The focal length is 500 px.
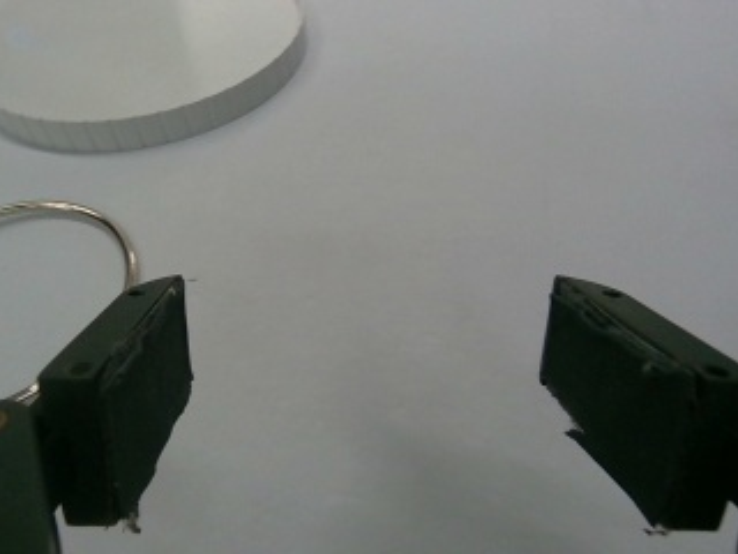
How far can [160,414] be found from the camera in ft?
0.256

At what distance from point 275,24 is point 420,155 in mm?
119

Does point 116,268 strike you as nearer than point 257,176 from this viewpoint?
Yes

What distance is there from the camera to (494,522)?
5.05 inches

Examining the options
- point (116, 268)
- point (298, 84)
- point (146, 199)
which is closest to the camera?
point (116, 268)

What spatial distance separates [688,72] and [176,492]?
0.282 metres

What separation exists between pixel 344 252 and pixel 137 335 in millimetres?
110

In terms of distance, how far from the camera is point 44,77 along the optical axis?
0.725 ft

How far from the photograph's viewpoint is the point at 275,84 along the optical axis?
23.1cm

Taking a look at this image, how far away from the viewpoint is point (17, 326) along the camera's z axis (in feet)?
0.503

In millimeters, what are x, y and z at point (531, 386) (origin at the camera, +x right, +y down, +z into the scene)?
(47, 32, 151)

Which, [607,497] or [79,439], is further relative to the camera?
[607,497]

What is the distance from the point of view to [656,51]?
26.1 cm

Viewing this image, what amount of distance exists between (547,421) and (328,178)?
0.117 m

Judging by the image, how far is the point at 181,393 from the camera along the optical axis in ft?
0.287

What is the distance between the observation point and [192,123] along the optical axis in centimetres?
21.0

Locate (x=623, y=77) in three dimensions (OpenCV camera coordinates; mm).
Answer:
(119, -94, 247)

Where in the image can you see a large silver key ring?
(8, 301)
